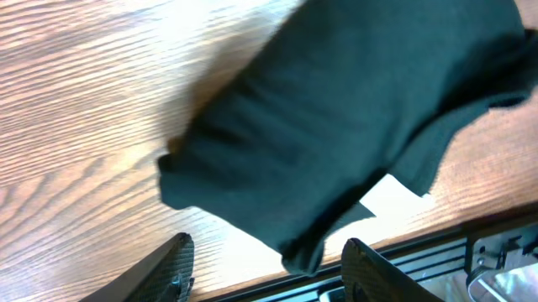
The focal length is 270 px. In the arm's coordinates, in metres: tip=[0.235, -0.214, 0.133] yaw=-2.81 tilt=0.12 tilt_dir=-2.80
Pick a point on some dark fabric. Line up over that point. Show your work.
Dark fabric: at (378, 72)
Spot straight below the gripper: (250, 134)
Error right in the picture: about 0.091 m
Error up in the picture: about 0.039 m
Picture right, in the arm's axes = (cos(yaw), sin(yaw)) = (cos(-2.81), sin(-2.81)) = (-0.946, -0.326)
Picture up, in the arm's axes = (-sin(yaw), cos(yaw)) = (0.326, -0.946)
Move = error right * picture right + error up * picture up = 0.091 * (-0.946, -0.326) + 0.039 * (0.326, -0.946) = (-0.073, -0.067) m
New position = tip + move = (0.235, -0.214) + (-0.073, -0.067) = (0.162, -0.281) m
Length of the move = sqrt((-0.073)^2 + (-0.067)^2) = 0.099 m
Already lined up (within 0.02 m)? 0.099 >= 0.02, so no
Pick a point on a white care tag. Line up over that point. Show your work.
White care tag: at (391, 201)
Spot straight below the gripper: (250, 134)
Error right in the picture: about 0.144 m
Error up in the picture: about -0.097 m
Picture right, in the arm's axes = (cos(yaw), sin(yaw)) = (cos(-2.81), sin(-2.81)) = (-0.946, -0.326)
Picture up, in the arm's axes = (-sin(yaw), cos(yaw)) = (0.326, -0.946)
Move = error right * picture right + error up * picture up = 0.144 * (-0.946, -0.326) + (-0.097) * (0.326, -0.946) = (-0.168, 0.045) m
New position = tip + move = (0.235, -0.214) + (-0.168, 0.045) = (0.067, -0.169) m
Length of the move = sqrt((-0.168)^2 + 0.045^2) = 0.174 m
Already lined up (within 0.02 m)? 0.174 >= 0.02, so no
